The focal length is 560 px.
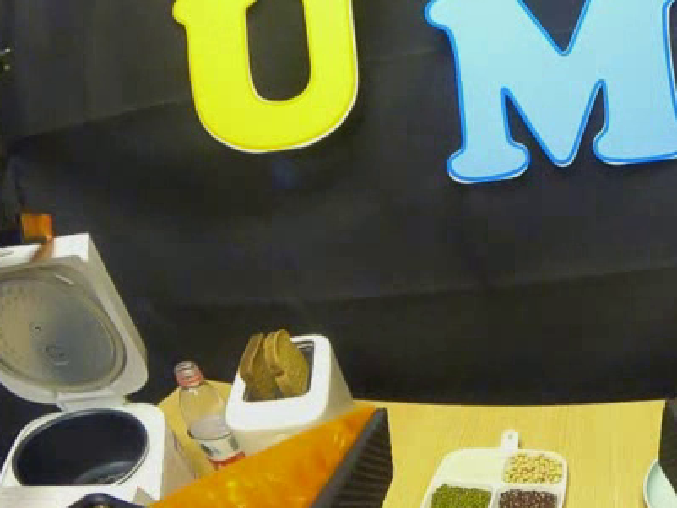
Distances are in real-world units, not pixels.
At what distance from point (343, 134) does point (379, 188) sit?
0.344ft

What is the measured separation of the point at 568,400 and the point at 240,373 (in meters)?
0.510

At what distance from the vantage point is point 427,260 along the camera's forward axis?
2.626 feet

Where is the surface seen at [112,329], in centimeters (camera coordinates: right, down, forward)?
(-28.9, 11.1, 63.2)

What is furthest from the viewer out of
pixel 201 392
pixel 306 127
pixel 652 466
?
pixel 306 127

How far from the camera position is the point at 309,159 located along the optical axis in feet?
2.680

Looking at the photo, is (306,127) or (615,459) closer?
(615,459)

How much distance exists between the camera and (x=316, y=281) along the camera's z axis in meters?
0.874

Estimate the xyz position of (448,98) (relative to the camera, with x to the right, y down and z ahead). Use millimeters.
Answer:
(147, -245, 717)

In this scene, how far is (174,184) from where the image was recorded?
0.909 metres

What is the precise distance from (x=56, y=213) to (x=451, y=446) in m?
0.873

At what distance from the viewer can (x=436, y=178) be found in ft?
2.487

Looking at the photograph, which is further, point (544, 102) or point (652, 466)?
point (544, 102)

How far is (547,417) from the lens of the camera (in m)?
0.702

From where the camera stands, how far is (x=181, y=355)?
39.98 inches

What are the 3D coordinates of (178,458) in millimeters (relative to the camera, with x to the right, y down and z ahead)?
(-216, 282, 610)

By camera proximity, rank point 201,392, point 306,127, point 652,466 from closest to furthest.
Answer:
point 652,466 → point 201,392 → point 306,127

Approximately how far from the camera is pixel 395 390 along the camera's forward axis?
89.3cm

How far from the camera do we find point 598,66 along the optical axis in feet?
2.051

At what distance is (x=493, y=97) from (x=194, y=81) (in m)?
0.486

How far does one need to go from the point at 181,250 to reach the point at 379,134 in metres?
0.427

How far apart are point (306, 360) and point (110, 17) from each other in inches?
29.76
